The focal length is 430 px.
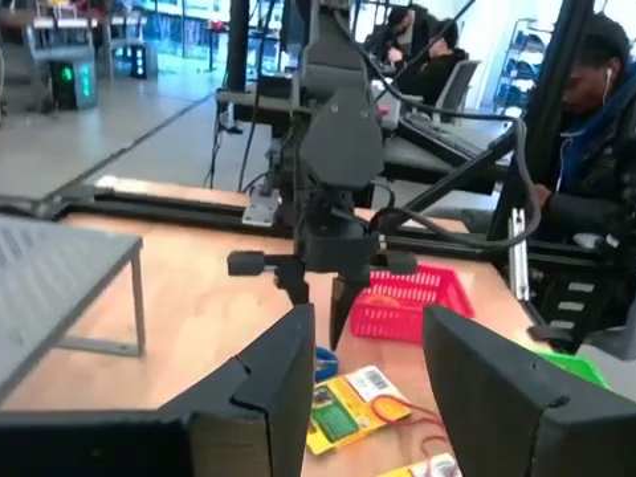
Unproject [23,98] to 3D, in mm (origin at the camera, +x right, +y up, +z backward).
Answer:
(-2695, 1279, -3985)

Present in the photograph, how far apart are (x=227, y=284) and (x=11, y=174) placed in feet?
9.557

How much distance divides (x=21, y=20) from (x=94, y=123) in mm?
1034

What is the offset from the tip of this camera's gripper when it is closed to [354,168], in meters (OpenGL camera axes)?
(0.015, 0.073, -0.220)

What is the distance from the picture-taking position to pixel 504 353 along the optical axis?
2.98 inches

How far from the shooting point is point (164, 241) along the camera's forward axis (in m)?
0.664

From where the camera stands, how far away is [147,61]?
4.876 m

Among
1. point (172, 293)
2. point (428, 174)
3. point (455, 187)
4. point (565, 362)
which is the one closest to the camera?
point (565, 362)

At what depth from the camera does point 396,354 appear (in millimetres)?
498

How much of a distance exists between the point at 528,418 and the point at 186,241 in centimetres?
65.6

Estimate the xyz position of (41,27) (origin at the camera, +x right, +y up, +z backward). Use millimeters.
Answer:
(-2557, 1958, -4034)

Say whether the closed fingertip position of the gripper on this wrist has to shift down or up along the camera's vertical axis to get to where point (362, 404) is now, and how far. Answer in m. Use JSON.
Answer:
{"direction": "down", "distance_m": 0.139}

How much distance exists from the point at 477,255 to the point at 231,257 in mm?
502

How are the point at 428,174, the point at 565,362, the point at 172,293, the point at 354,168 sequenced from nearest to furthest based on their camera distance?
the point at 354,168 < the point at 565,362 < the point at 172,293 < the point at 428,174

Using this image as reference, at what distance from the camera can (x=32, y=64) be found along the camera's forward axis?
154.49 inches

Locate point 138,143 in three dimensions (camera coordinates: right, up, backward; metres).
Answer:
(-1.466, 0.774, -3.551)

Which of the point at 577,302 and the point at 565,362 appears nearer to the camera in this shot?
the point at 565,362

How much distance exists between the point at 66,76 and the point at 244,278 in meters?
4.420

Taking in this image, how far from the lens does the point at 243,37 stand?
3.430 ft

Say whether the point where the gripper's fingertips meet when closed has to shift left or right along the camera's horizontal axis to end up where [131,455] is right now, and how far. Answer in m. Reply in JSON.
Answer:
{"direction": "left", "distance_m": 0.029}

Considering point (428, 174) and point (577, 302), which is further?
point (428, 174)

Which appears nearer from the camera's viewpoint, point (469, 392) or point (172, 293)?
point (469, 392)

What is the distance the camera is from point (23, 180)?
2709 mm

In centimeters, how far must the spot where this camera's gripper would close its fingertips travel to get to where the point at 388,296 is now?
49.4

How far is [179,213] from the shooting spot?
72.2cm

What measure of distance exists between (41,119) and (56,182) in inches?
62.08

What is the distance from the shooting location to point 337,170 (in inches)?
12.89
